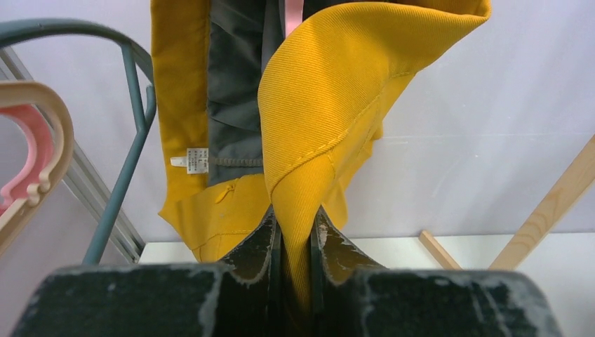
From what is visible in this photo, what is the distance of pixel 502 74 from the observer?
374mm

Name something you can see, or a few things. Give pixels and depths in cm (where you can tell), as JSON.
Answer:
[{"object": "pink hanger", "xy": [293, 14]}, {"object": "teal hanger", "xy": [133, 105]}, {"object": "skirt", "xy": [329, 105], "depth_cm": 10.7}]

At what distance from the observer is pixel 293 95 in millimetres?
104

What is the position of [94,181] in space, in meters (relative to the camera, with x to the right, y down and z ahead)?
(-0.330, 0.019, 0.477)

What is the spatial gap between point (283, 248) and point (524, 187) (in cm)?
56.8

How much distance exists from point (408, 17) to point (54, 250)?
54.1 cm

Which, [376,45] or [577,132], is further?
[577,132]

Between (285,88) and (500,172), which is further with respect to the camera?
(500,172)

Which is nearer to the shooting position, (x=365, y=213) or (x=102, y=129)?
(x=102, y=129)

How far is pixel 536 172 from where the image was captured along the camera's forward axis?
19.03 inches

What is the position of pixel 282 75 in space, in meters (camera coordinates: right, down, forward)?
(-0.007, -0.032, 0.103)

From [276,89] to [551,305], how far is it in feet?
2.016

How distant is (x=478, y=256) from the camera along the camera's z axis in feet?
1.818

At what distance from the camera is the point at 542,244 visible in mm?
568

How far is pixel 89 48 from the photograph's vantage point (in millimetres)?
349

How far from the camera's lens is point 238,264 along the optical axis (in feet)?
0.248

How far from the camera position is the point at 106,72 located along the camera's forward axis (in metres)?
0.368

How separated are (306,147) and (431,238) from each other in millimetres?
537
